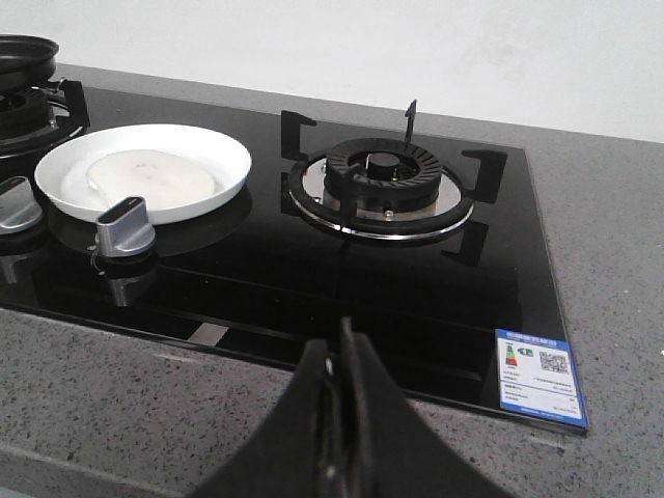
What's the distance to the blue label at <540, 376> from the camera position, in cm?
30.6

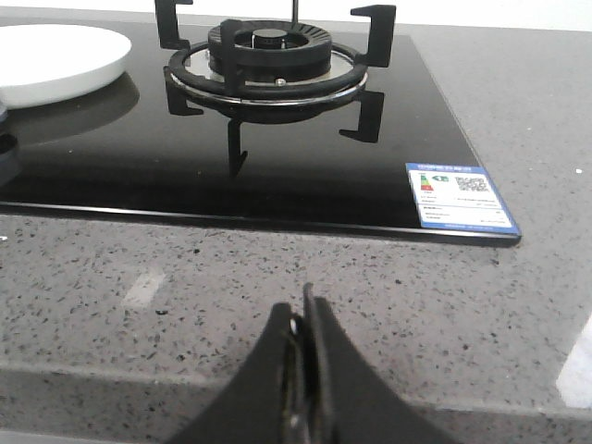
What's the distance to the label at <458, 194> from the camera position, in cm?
24.7

